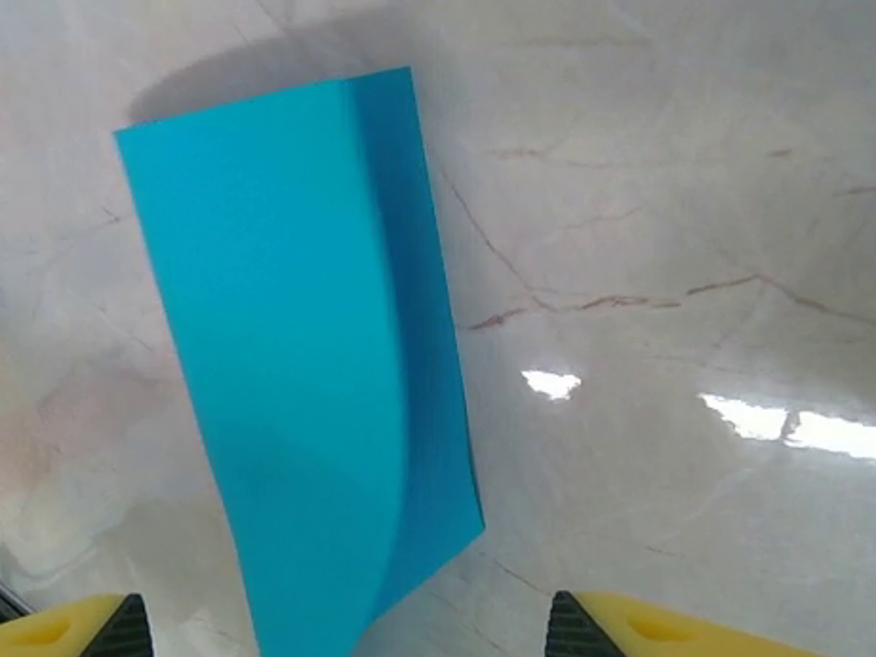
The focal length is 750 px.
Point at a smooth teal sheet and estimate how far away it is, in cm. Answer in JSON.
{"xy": [288, 204], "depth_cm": 14.9}
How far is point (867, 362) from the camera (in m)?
0.10
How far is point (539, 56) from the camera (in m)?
0.11
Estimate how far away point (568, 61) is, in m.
0.11
